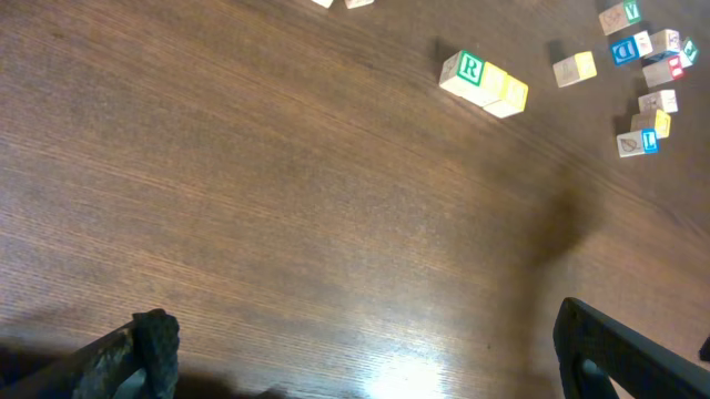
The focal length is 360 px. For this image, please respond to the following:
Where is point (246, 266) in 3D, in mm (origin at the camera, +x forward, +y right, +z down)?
(301, -91, 55)

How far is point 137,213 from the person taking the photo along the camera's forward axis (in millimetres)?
273

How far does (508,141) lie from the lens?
415mm

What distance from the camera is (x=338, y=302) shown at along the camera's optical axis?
0.330 metres

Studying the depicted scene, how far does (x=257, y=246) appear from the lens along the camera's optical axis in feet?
1.003

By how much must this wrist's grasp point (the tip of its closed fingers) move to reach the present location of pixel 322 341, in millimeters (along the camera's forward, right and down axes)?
(227, -28, 93)

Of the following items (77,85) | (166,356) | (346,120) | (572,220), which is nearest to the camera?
(166,356)

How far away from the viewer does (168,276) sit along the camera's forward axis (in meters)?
0.279

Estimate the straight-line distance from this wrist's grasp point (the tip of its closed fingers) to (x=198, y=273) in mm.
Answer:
230

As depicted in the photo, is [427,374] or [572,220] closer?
[427,374]

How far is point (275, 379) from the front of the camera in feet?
1.002

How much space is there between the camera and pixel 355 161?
342mm

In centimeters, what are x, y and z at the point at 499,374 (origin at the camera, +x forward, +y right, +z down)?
(39.4, 15.9, 19.1)

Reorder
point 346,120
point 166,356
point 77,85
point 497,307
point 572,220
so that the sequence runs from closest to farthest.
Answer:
point 166,356 < point 77,85 < point 346,120 < point 497,307 < point 572,220

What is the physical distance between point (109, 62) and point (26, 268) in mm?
159

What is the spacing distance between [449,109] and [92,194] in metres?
0.333

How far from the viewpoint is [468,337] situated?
1.249ft

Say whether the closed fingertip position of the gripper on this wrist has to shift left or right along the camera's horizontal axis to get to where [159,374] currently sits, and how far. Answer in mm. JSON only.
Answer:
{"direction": "left", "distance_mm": 46}

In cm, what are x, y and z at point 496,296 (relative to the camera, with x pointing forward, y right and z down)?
(39.8, 15.6, 10.6)

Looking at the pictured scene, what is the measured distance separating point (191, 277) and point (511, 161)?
35.4cm

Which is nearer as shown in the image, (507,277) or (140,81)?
(140,81)

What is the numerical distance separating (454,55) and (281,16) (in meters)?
0.175

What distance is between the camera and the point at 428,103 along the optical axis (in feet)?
1.235

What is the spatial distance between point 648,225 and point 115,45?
2.160 feet

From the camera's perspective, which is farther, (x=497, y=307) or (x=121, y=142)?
(x=497, y=307)

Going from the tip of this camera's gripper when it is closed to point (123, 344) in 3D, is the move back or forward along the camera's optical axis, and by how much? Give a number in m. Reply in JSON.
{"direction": "back", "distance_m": 0.020}

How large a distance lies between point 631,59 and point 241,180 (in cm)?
53.0
